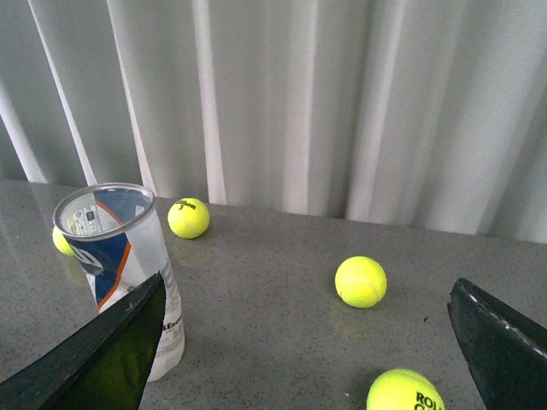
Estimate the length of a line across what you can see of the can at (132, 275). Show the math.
True span ≈ 7.2 cm
Opposite edges: (94, 297), (169, 256)
Span in the image = sqrt((169 - 94)^2 + (297 - 256)^2) = 85 px
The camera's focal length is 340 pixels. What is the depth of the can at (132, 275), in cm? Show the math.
Depth = focal length * true span / span in the image = 340 * 7.2 / 85 = 28.8 cm
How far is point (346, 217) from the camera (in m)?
0.681
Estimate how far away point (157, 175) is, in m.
0.696
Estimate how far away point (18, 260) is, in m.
0.538
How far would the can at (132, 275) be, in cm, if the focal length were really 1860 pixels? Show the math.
Depth = focal length * true span / span in the image = 1860 * 7.2 / 85 = 157.6 cm
